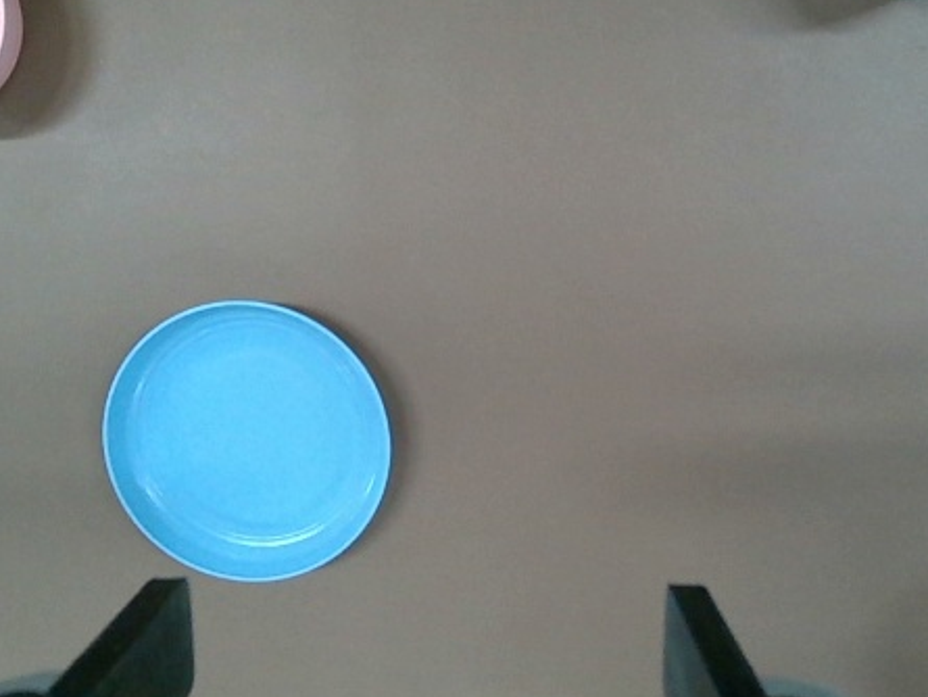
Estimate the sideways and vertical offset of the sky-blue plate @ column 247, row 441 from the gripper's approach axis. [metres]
In the end effector's frame, pointing the fingers straight at the sky-blue plate @ column 247, row 441 calls for a shift of 0.156 metres to the left and 0.079 metres down.
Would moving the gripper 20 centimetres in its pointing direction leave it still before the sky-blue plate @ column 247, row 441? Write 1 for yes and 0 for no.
1
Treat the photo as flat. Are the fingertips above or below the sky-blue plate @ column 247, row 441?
The fingertips appear below the sky-blue plate @ column 247, row 441 in the photo.
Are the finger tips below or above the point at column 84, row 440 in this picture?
The finger tips appear below the point at column 84, row 440 in the picture.
